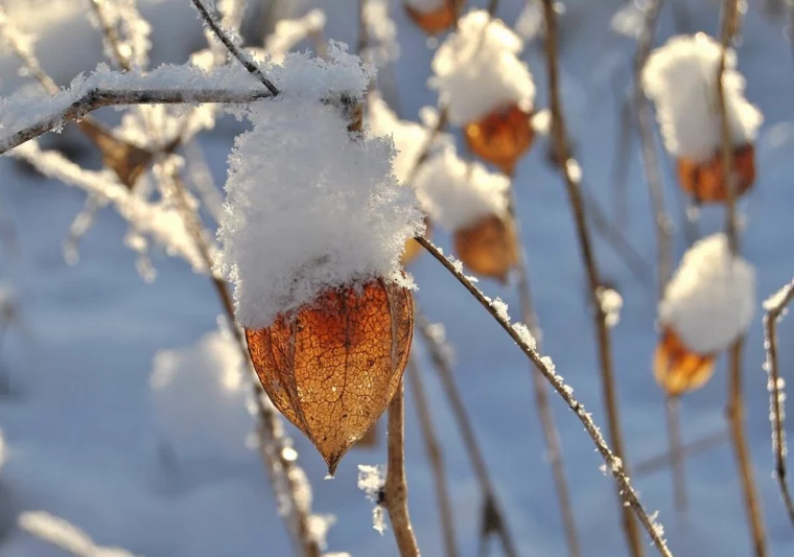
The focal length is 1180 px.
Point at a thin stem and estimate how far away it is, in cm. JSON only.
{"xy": [676, 450], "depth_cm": 73.8}
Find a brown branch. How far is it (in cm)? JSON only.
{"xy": [398, 478], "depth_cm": 30.7}
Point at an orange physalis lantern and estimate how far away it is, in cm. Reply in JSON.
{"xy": [335, 363], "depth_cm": 29.2}
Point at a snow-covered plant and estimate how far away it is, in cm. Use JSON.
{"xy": [321, 250], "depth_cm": 27.0}
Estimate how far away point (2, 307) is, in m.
0.983
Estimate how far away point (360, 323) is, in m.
0.285
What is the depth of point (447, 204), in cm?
70.9
